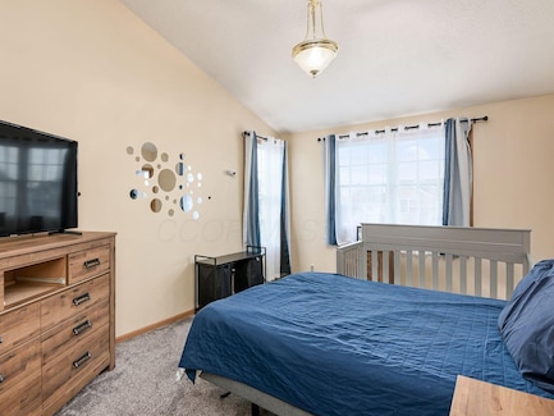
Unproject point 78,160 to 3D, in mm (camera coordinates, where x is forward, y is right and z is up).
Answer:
(2474, -1591, 373)

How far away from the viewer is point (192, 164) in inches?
145

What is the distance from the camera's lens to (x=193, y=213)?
3.69 metres

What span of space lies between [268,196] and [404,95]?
2090mm

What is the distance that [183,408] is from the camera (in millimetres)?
1885

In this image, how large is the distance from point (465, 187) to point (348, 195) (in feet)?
4.48

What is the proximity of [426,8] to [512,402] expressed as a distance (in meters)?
2.87

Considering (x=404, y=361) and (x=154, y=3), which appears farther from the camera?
(x=154, y=3)

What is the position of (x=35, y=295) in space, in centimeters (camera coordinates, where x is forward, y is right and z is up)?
(159, -130, -47)

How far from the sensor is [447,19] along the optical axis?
9.67ft

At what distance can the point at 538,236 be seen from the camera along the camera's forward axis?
3.97m

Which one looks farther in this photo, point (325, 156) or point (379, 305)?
point (325, 156)

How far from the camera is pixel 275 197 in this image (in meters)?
5.02

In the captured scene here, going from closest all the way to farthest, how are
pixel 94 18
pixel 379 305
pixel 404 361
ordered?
pixel 404 361
pixel 379 305
pixel 94 18

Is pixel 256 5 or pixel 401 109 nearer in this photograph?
pixel 256 5

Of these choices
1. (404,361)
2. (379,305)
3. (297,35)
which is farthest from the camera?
(297,35)

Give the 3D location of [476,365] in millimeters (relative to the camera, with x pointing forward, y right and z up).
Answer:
(1346, 759, -617)

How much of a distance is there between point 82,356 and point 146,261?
48.3 inches

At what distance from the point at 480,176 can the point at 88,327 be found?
4.37 meters

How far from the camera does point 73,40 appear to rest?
251cm

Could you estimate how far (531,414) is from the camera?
0.84 meters

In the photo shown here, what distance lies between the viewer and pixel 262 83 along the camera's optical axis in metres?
4.05

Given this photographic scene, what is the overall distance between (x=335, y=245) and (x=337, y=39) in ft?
9.07
